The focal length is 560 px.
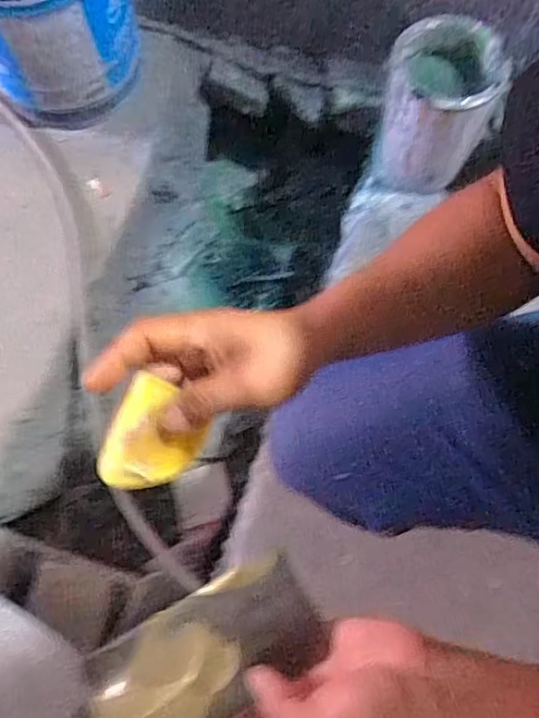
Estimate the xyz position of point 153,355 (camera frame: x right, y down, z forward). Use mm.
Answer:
(-67, -2, 324)

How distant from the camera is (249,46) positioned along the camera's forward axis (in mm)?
1154

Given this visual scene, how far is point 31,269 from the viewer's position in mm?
970

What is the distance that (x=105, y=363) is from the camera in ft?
1.05

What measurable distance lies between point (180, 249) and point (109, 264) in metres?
0.20

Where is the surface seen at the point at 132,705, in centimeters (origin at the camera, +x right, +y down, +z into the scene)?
(-7.3, 18.6, 29.9)

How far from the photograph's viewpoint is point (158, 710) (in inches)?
11.85

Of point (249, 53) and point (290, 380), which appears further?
point (249, 53)

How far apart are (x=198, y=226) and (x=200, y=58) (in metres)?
0.33

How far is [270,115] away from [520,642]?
1.03 metres

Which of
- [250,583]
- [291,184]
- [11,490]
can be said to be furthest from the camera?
[291,184]

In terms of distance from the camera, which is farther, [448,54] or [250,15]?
[250,15]

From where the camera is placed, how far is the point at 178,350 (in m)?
0.33

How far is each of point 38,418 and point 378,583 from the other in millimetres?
595

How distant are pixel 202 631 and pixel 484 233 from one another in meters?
0.32

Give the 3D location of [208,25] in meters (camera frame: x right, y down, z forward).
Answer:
(-0.118, -0.647, 1.113)

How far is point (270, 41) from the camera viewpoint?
119.1 cm

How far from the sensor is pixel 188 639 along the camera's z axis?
0.31 metres

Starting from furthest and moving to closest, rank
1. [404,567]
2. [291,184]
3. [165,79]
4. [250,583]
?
[291,184], [165,79], [404,567], [250,583]

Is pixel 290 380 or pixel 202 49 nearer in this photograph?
pixel 290 380

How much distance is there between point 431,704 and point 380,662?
0.101 feet

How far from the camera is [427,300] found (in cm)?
41.1

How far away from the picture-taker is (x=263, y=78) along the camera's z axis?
44.12 inches
